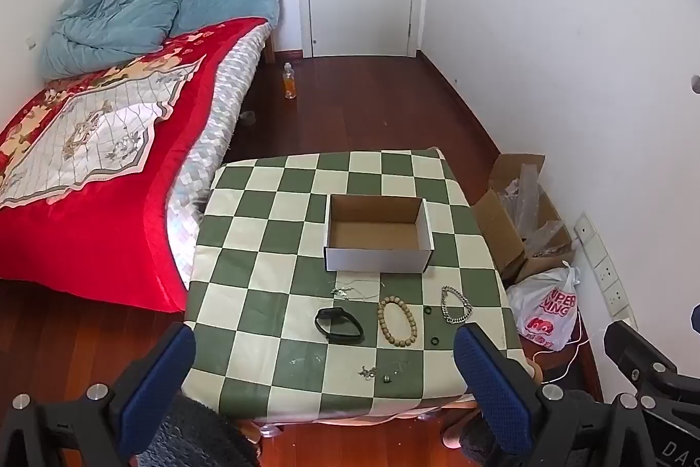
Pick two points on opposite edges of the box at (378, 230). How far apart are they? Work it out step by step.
Real span ≈ 13.6 cm
Endpoints: (377, 272), (380, 196)
Span in pixels = √((380 − 377)² + (272 − 196)²) = 76 px
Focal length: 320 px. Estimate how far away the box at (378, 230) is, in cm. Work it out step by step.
Depth = focal length × real span ÷ span in pixels = 320 × 13.6 ÷ 76 = 57.3 cm
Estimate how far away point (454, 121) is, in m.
1.59
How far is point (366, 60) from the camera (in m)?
2.14
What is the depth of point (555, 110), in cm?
84.1
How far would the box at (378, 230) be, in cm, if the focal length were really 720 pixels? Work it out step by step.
Depth = focal length × real span ÷ span in pixels = 720 × 13.6 ÷ 76 = 128.8 cm
